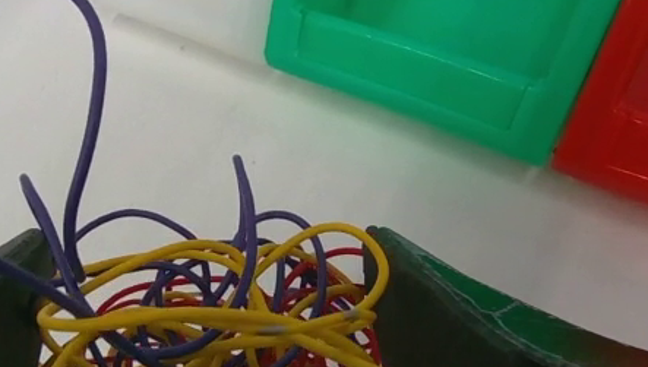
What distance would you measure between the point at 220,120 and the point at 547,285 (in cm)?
15.5

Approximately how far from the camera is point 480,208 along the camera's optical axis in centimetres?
26.4

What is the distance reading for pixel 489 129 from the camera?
0.799ft

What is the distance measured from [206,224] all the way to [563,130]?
144 millimetres

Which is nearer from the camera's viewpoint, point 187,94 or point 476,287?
point 476,287

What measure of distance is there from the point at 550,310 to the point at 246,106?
0.154 m

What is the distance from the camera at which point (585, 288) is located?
24.6 cm

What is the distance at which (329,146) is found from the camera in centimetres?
28.6

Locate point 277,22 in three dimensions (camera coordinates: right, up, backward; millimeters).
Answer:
(-20, 68, -266)

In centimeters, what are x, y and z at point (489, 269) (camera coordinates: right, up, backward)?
(6.0, -3.2, -25.3)

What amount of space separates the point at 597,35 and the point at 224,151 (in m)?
0.155

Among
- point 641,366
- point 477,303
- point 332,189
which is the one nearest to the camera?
point 641,366

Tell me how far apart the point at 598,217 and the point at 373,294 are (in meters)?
0.145

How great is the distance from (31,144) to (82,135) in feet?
0.097

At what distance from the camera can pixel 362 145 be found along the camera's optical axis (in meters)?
0.284

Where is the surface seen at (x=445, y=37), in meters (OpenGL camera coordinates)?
(0.054, 0.067, -0.302)

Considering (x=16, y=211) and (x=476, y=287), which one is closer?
(x=476, y=287)

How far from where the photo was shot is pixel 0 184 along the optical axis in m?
0.301

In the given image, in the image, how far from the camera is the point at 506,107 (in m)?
0.239

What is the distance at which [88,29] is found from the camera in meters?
0.339

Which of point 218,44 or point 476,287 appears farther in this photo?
point 218,44

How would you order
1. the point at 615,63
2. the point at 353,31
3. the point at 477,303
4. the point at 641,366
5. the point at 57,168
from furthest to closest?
the point at 57,168 > the point at 353,31 > the point at 615,63 > the point at 477,303 > the point at 641,366

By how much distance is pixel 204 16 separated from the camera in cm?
28.6
